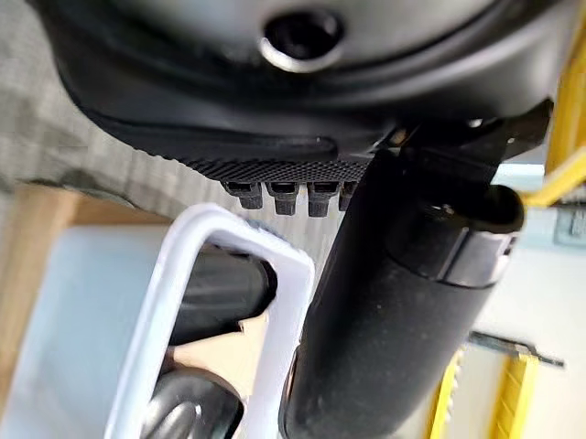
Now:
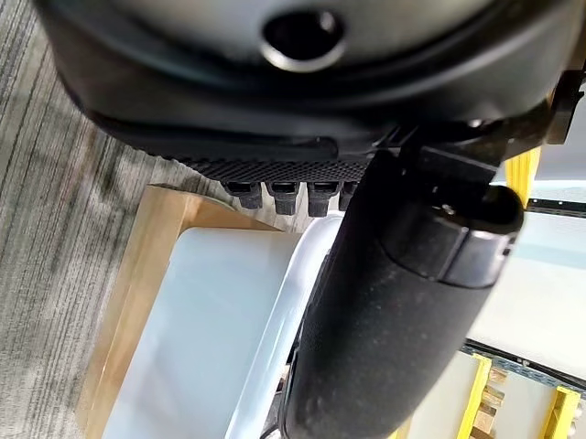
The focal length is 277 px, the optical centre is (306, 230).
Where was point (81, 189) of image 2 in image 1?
out of view
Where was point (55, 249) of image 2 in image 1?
out of view
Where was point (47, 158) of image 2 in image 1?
out of view
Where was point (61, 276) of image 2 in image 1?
out of view
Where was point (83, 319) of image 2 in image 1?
out of view
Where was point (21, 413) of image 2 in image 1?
out of view
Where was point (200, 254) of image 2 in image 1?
[81, 253]
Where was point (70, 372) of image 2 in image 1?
out of view
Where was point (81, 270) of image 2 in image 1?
out of view
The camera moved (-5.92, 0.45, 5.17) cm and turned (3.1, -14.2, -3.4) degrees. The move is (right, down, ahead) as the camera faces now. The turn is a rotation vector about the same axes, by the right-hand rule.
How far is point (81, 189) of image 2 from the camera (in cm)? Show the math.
Same point in image 1: out of view, so can't triangulate
Depth by eye ≈ 47.2 cm
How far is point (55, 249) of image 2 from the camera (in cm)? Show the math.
Same point in image 1: out of view, so can't triangulate
Depth by eye ≈ 46.1 cm
